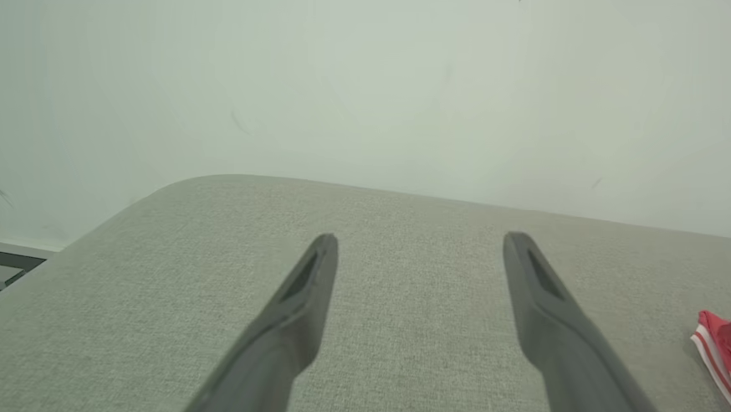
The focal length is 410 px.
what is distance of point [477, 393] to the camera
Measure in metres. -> 0.225
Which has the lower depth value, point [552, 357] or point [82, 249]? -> point [552, 357]
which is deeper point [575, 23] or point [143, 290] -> point [575, 23]
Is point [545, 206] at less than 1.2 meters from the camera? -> yes
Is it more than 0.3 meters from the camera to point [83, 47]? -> yes
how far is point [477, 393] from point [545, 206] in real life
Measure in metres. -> 0.485
